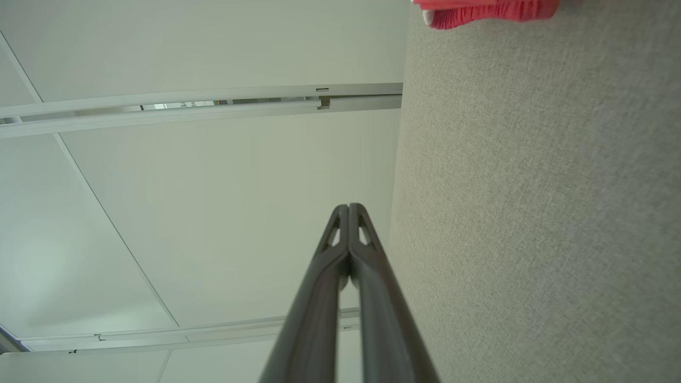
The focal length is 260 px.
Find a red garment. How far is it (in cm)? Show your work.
Position in the image: (453, 15)
Opposite edges: (434, 14), (553, 14)
Apparent span = 553 - 434 = 119 px
Actual span ≈ 7.1 cm
Depth = focal length · actual span / apparent span = 260 · 7.1 / 119 = 15.5 cm
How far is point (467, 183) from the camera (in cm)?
22.8
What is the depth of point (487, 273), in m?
0.212
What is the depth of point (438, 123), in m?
0.276
